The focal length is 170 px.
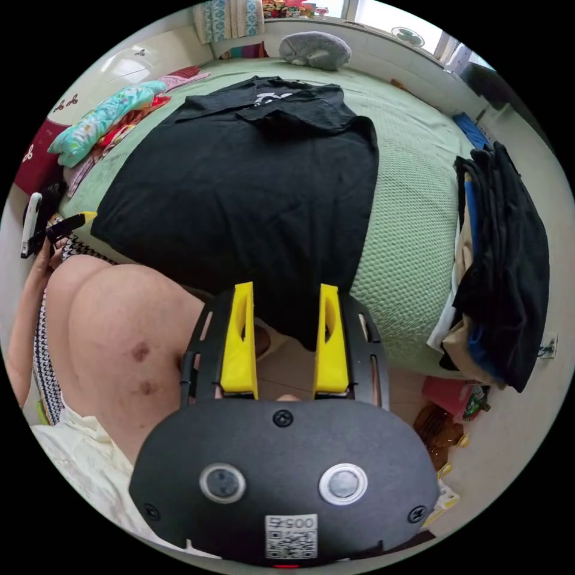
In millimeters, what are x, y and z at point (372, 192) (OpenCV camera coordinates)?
(102, -120, 167)

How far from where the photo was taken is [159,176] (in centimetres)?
18.3

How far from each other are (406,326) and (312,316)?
115mm

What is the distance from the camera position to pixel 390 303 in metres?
0.164

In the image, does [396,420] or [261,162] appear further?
[261,162]

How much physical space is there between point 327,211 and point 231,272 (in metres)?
0.122

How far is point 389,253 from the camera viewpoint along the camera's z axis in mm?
165

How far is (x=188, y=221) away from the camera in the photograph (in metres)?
0.168

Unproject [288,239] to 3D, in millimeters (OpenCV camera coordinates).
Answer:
(0, -51, 160)

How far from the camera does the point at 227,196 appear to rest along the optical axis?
0.170 m

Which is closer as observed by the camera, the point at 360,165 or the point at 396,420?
the point at 396,420

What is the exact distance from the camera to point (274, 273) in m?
0.164

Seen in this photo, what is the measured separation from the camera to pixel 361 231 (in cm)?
15.9

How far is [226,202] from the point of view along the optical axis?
0.168 meters

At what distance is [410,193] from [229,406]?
11.46 inches

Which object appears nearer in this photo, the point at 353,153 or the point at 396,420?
the point at 396,420

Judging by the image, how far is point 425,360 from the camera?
18.0 centimetres

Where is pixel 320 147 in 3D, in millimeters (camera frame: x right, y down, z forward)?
(45, -206, 186)

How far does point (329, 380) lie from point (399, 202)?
0.228m

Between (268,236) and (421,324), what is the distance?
0.206 meters

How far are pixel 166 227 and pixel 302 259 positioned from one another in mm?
176
